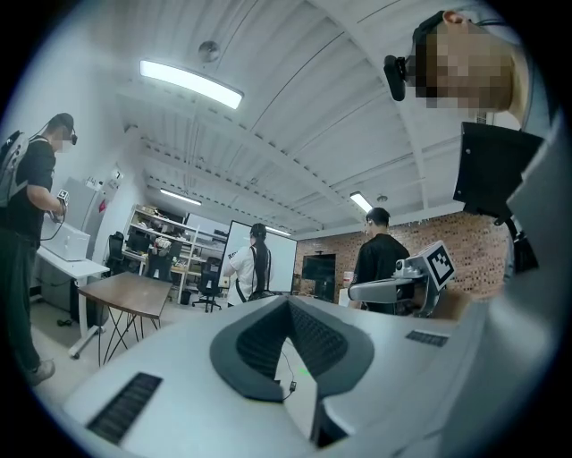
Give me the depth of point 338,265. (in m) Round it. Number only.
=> 4.3
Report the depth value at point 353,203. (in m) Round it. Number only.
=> 3.6
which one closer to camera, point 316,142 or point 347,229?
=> point 316,142
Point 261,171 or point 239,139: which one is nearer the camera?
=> point 239,139
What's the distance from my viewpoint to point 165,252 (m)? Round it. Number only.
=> 2.2
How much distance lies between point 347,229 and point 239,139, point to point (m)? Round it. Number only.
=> 4.1
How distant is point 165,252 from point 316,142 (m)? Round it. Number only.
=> 3.6
